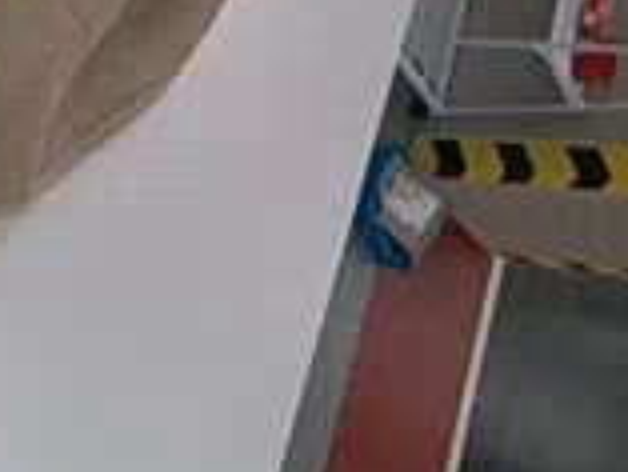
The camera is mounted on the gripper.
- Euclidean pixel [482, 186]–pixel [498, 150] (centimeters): 15
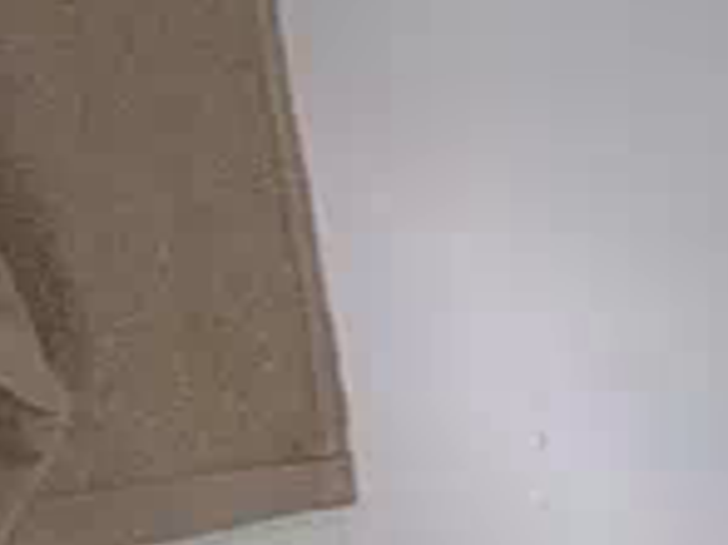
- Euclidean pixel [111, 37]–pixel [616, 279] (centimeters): 19
